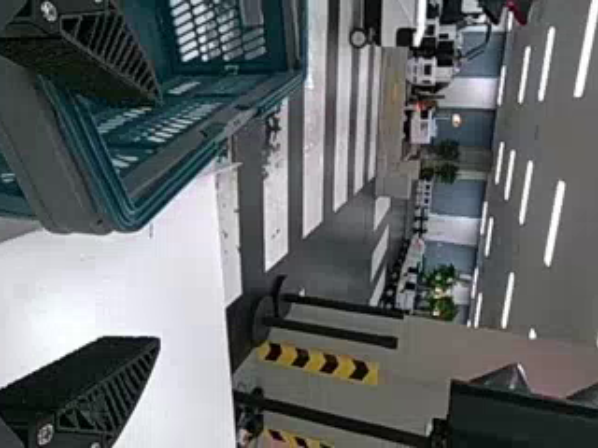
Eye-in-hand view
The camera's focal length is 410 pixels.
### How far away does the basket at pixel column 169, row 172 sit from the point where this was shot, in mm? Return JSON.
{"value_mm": 235}

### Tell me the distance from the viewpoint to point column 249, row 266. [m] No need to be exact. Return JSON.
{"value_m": 2.46}

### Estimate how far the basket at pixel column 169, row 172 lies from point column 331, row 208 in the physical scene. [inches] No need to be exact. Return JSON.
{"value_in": 152}

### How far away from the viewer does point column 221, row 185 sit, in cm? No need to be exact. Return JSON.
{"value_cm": 204}

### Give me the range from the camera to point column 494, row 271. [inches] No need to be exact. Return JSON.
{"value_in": 394}

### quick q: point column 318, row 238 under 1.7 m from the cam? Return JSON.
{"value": false}

